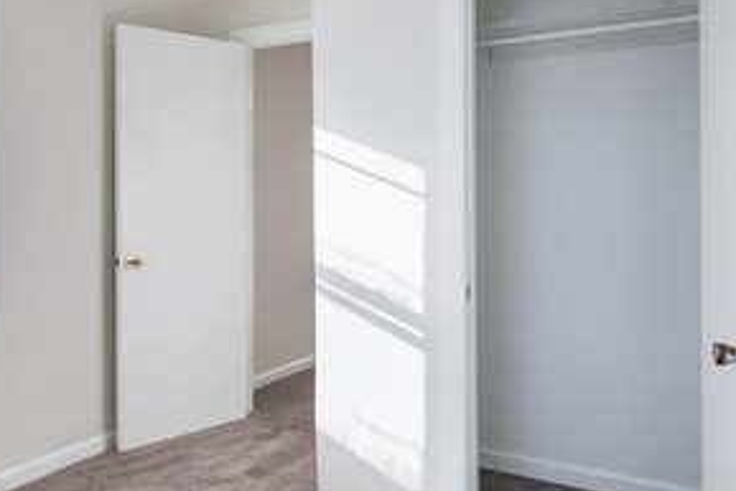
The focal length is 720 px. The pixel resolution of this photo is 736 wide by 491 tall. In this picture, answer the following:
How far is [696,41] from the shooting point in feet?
10.0

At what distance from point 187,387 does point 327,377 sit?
1228mm

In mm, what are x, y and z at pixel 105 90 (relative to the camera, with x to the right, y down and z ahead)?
(-1329, -784, 3447)

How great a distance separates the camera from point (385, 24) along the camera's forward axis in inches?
105

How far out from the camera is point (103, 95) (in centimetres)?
343

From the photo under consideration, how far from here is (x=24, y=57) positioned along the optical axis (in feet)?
9.70

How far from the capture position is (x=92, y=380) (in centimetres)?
345

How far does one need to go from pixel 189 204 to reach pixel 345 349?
1390mm

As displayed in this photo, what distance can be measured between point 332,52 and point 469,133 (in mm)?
623

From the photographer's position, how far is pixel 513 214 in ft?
11.2

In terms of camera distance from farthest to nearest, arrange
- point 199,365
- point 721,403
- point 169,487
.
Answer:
point 199,365 > point 169,487 > point 721,403

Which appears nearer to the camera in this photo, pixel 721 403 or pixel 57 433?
pixel 721 403

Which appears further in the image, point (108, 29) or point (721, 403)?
point (108, 29)

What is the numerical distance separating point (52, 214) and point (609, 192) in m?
2.45

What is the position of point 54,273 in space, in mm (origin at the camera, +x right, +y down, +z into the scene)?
(-1466, 132, 3193)

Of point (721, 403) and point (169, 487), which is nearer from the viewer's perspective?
point (721, 403)

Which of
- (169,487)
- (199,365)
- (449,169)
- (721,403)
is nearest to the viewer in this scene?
(721,403)

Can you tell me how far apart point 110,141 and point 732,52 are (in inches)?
107

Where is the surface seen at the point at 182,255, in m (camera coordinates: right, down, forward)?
(-1.00, 0.05, 3.74)

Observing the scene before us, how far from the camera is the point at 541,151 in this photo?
3345mm

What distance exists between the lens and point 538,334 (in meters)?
3.43

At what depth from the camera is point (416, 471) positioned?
275cm

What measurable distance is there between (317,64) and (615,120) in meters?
1.30
